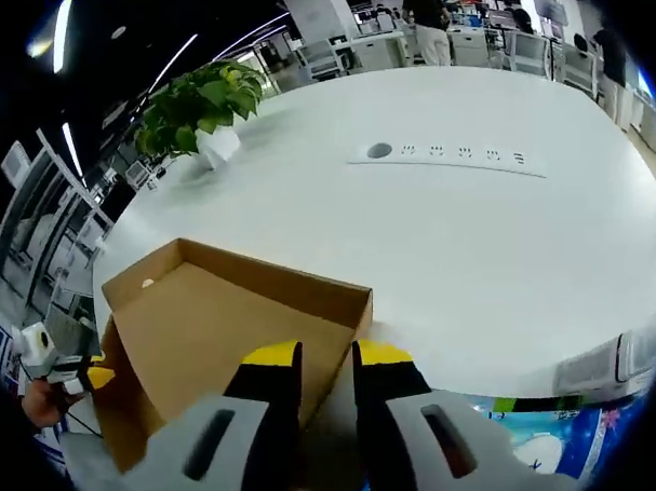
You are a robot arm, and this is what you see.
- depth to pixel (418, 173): 26.3 centimeters
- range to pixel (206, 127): 40.6 centimeters
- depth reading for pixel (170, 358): 14.5 centimeters
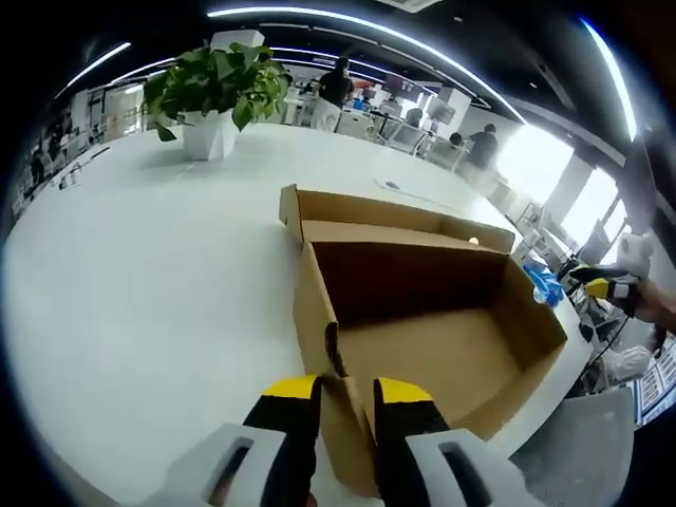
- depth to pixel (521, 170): 311.2 centimeters
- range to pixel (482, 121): 356.0 centimeters
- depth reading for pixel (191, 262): 20.8 centimeters
